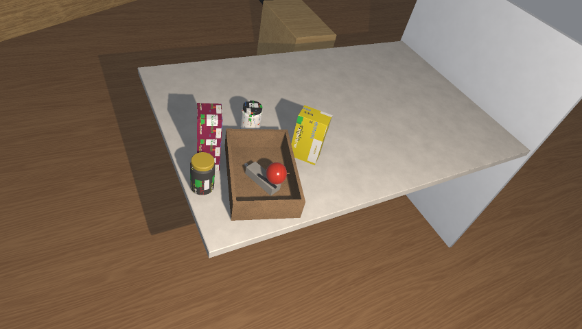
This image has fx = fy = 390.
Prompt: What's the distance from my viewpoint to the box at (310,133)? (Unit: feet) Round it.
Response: Roughly 4 ft.

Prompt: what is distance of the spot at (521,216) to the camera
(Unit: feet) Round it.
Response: Roughly 8 ft.

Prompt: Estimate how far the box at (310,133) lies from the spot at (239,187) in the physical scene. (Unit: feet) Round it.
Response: Roughly 1 ft.

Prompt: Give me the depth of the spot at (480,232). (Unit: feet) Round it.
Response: Roughly 7 ft.

